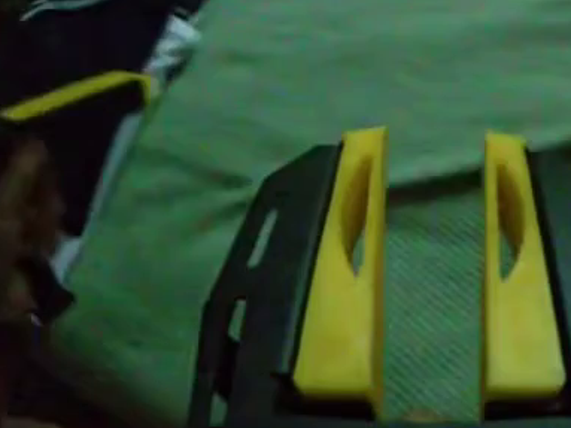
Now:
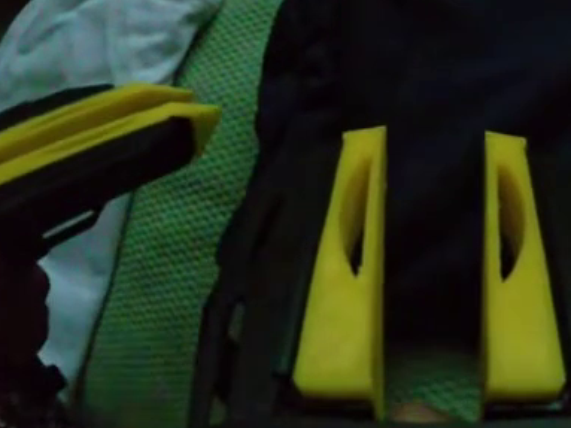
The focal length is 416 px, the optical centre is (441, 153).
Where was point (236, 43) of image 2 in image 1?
[204, 74]
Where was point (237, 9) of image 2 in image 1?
[208, 53]
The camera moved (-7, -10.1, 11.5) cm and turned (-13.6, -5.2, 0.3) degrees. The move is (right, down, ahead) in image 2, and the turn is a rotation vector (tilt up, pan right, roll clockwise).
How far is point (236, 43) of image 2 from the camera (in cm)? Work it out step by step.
In image 1: (204, 74)
Lens distortion: too large to triangulate
Depth: about 29.6 cm
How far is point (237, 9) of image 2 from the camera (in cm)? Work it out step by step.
In image 1: (208, 53)
Lens distortion: too large to triangulate
Depth: about 30.7 cm
